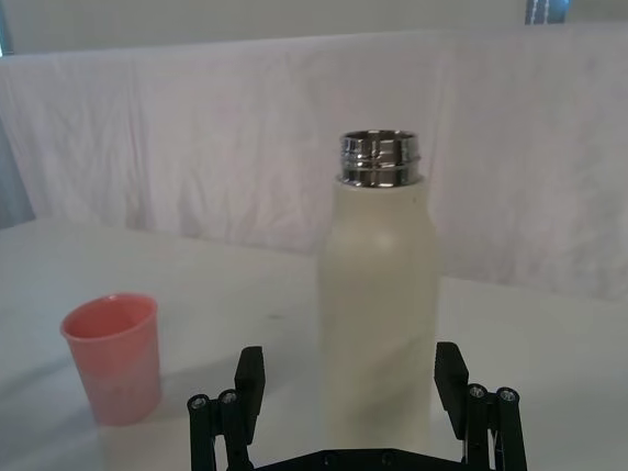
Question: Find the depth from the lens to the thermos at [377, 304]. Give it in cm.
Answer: 20.7

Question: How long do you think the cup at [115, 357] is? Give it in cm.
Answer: 10.1

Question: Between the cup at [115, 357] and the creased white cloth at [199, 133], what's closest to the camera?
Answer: cup

